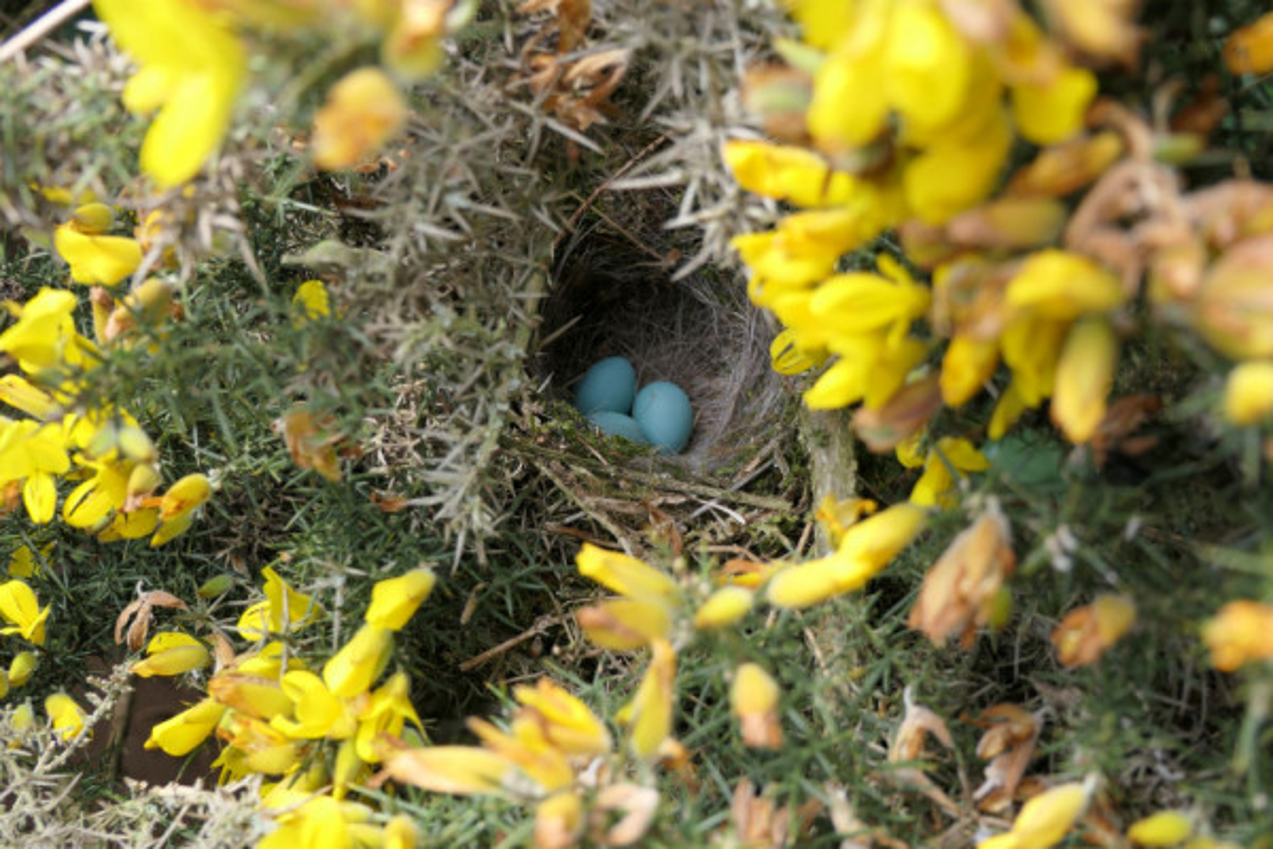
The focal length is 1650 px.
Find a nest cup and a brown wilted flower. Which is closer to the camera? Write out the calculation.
Nest cup: at (660, 334), depth ≈ 46.5 cm
Brown wilted flower: at (966, 582), depth ≈ 23.7 cm
Compare the depths: 23.7 < 46.5
Closer: brown wilted flower
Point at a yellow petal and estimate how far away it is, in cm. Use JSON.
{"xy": [1085, 378], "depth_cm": 22.0}
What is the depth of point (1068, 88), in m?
0.210
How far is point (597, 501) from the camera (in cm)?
33.6
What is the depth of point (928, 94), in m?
0.207
